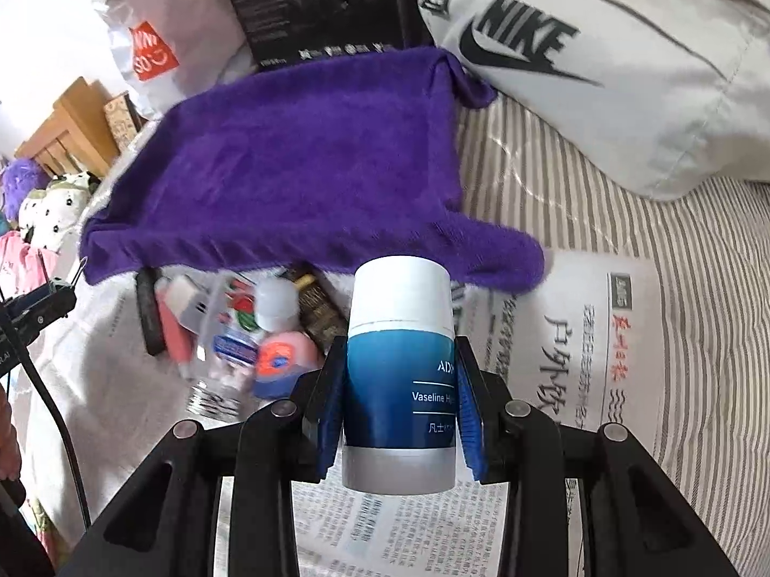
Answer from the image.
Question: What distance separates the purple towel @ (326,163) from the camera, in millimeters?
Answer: 242 mm.

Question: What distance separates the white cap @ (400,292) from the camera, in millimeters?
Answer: 105 mm.

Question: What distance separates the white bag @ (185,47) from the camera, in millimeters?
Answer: 279 mm.

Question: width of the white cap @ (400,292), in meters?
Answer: 0.033 m.

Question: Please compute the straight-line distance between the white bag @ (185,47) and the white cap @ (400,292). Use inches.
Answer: 16.5 in.

